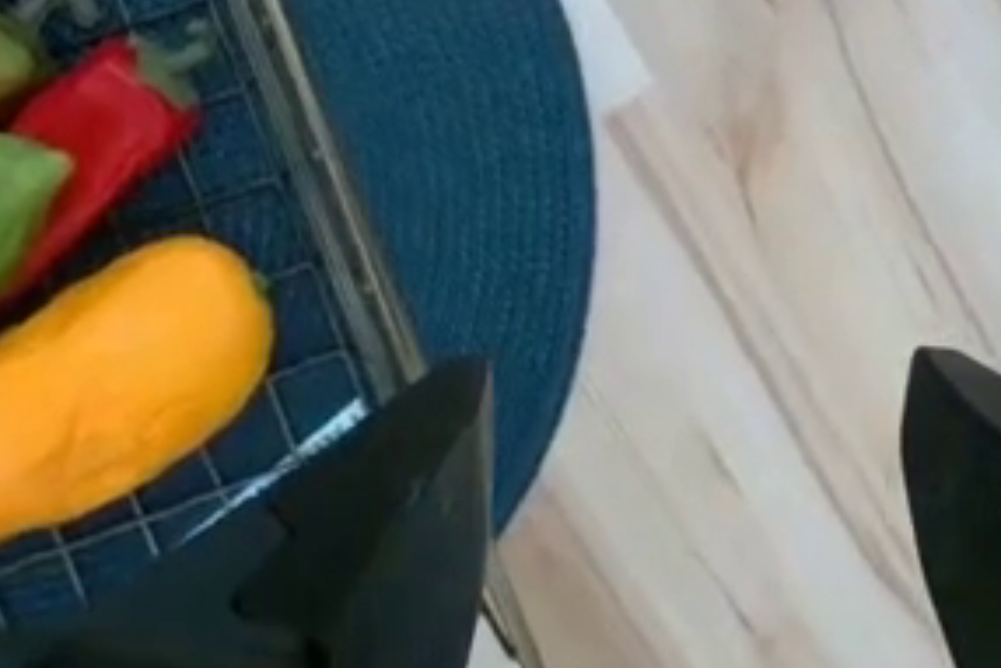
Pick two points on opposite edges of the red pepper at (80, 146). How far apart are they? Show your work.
Real size ≈ 3.2 cm
Edge pixels: (37, 99), (120, 190)
Apparent size = √((120 - 37)² + (190 - 99)²) = 123 px
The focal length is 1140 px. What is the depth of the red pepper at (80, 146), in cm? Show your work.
Depth = focal length · real size / apparent size = 1140 · 3.2 / 123 = 29.7 cm
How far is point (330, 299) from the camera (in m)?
0.35
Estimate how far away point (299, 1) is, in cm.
34.0
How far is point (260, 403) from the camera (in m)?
0.35
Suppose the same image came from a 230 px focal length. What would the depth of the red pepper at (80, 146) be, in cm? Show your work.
Depth = focal length · real size / apparent size = 230 · 3.2 / 123 = 6.0 cm
